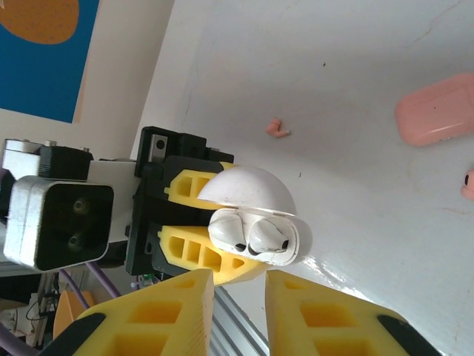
Operator: Which side, right or left, should the arm veer to avoid clipping the pink case at (435, 114)?
Robot: left
Operator: Reading the photo row by row from the top, which of the coral-pink earbud at (274, 130) or the white earbud at (226, 230) would you reach first?
Robot: the coral-pink earbud
